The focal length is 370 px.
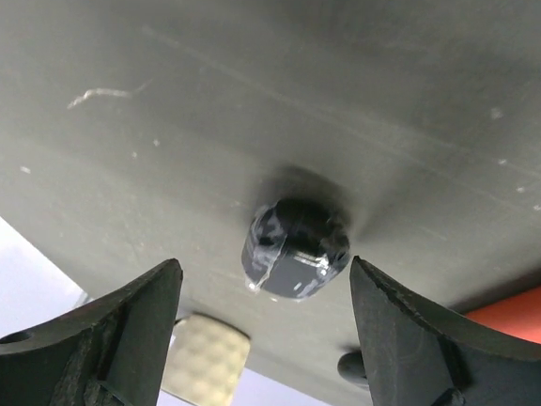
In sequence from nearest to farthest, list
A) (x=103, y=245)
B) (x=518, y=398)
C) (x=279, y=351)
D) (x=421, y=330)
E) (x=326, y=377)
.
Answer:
1. (x=518, y=398)
2. (x=421, y=330)
3. (x=103, y=245)
4. (x=279, y=351)
5. (x=326, y=377)

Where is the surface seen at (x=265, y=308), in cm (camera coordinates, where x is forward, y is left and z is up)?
(29.3, 0.4, -8.5)

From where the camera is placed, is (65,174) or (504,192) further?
(65,174)

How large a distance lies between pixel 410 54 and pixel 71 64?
0.369 feet

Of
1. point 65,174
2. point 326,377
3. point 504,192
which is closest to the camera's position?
point 504,192

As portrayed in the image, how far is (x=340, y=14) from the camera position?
7.9 centimetres

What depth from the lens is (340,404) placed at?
0.636 metres

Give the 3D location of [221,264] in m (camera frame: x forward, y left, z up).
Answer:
(0.243, 0.033, -0.041)

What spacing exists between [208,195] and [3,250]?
17.17 inches

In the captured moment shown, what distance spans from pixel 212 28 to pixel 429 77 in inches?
2.13

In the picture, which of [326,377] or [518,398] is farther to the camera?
[326,377]

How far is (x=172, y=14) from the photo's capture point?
9.6 centimetres

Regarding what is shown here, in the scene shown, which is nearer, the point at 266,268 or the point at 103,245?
the point at 266,268

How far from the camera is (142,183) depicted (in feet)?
0.615

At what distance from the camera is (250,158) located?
0.134 meters

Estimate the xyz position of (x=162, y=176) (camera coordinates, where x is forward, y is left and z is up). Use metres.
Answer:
(0.172, 0.050, 0.012)

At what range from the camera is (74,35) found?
0.116 m

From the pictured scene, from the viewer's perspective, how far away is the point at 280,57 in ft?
0.307

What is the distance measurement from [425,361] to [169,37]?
10.2cm

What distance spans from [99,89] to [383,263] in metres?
0.133

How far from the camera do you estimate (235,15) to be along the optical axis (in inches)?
3.49

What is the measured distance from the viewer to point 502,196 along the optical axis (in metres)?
0.102
